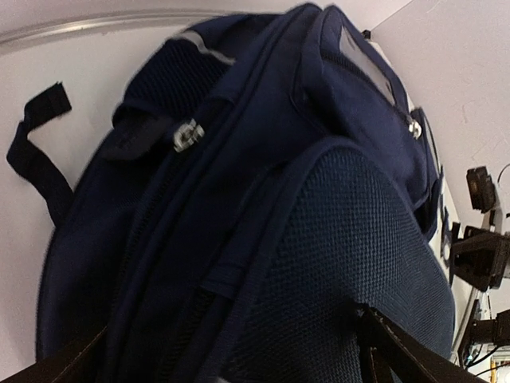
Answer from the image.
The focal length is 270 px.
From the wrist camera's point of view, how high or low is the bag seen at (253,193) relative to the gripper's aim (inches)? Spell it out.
up by two inches
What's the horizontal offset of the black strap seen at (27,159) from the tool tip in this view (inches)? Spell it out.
left by six inches
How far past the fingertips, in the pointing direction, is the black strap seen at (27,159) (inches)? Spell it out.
three inches
